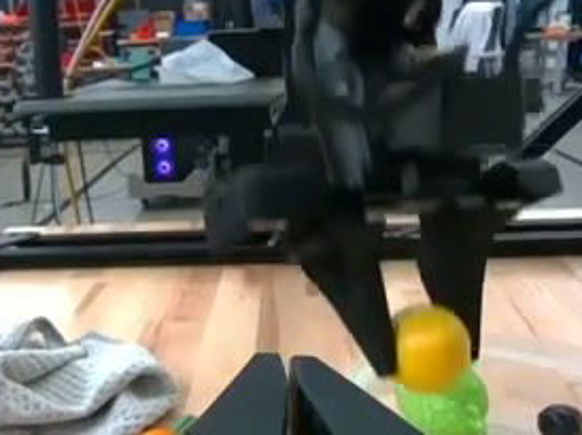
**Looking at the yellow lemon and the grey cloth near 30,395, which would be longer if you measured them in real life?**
the grey cloth

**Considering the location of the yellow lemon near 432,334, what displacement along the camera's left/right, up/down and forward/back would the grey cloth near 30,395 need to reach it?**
right: 0.219 meters / up: 0.051 meters / back: 0.118 meters

